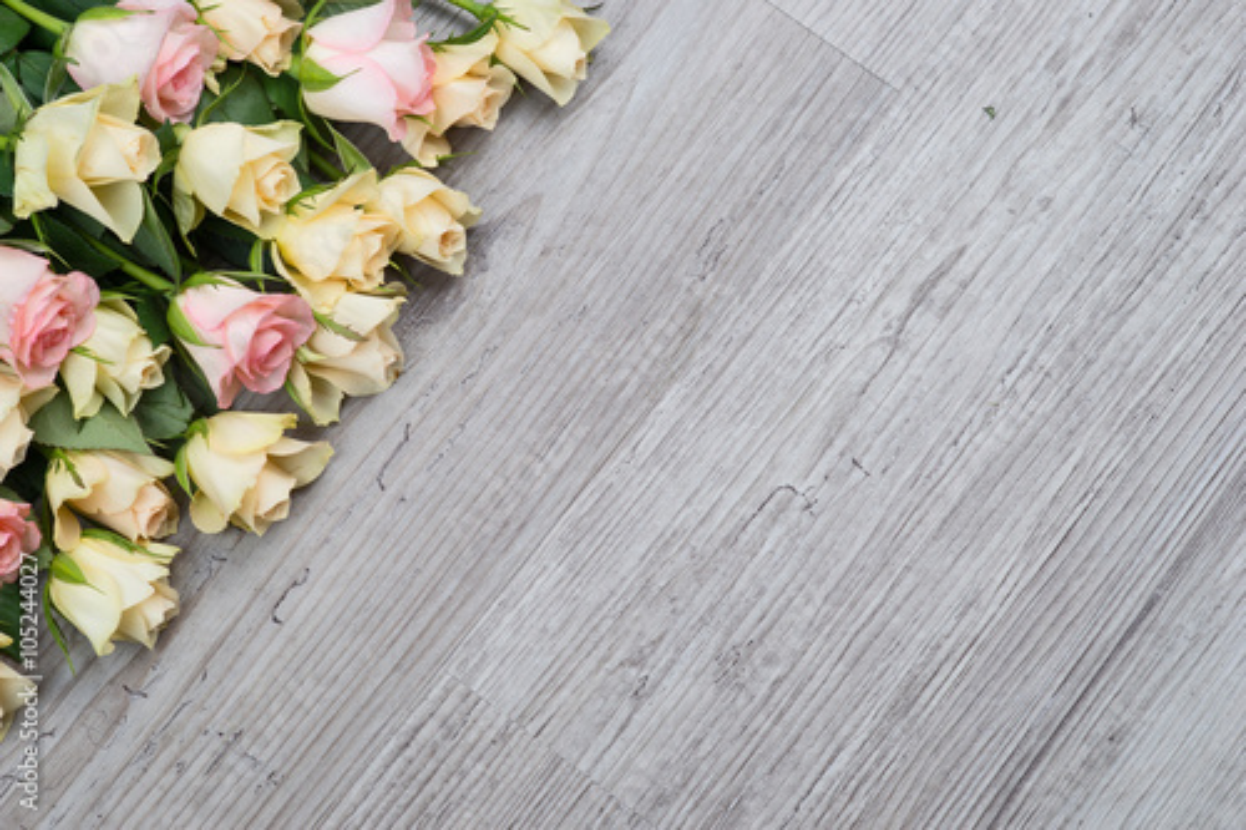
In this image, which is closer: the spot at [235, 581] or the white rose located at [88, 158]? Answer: The white rose located at [88, 158]
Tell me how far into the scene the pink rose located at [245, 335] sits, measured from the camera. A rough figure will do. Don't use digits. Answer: Twenty-three inches
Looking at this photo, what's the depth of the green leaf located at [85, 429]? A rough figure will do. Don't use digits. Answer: Twenty-three inches
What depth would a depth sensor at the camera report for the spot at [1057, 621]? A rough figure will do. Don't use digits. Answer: Twenty-five inches
